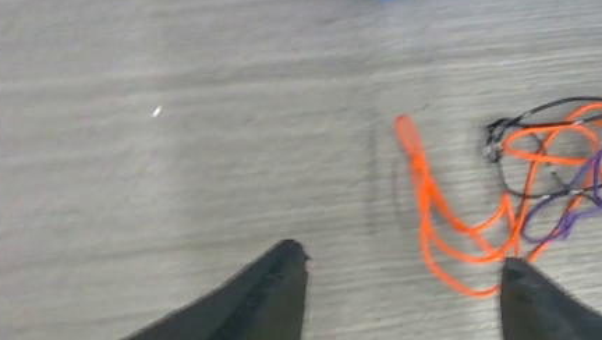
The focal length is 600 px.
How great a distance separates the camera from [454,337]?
238 millimetres

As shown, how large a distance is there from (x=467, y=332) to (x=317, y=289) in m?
0.064

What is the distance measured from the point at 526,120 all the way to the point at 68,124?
0.607 feet

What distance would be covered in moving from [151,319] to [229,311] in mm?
162

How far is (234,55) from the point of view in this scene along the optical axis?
255 millimetres

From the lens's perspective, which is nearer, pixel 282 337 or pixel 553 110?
pixel 282 337

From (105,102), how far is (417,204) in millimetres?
132

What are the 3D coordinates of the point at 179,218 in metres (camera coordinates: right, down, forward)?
(-0.047, 0.020, 0.255)

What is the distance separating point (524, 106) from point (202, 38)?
134mm

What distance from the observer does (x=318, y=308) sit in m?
0.246

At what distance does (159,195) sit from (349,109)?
84 millimetres

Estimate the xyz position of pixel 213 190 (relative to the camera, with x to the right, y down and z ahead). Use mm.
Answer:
(-34, 8, 254)

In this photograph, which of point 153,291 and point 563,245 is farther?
point 153,291

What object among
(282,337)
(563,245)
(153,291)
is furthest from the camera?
(153,291)

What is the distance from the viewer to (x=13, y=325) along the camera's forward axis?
262mm

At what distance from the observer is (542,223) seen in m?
0.235

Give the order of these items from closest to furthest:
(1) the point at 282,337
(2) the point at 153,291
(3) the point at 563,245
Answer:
(1) the point at 282,337 < (3) the point at 563,245 < (2) the point at 153,291

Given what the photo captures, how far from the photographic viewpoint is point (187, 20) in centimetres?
25.8

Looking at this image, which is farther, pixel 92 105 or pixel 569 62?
pixel 92 105

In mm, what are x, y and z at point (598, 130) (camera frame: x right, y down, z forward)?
(123, -17, 234)

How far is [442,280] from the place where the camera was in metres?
0.240

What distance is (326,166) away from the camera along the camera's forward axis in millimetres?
248

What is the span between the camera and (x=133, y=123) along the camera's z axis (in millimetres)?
259
